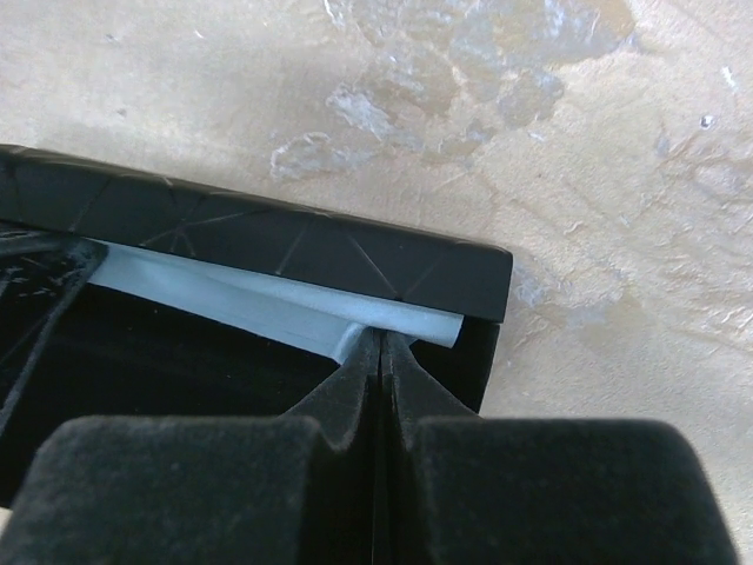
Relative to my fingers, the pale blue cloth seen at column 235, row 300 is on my left.
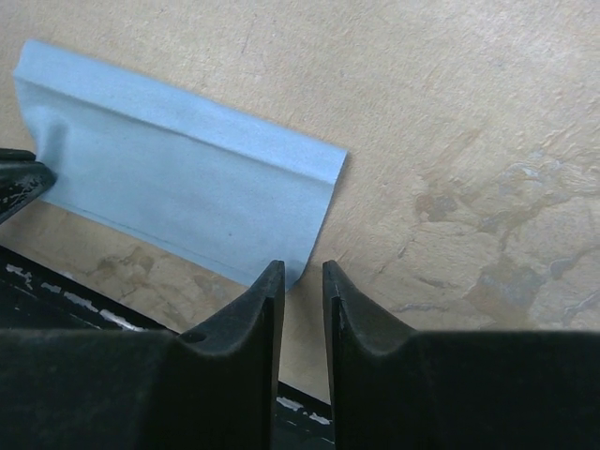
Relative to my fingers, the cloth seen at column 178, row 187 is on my left.
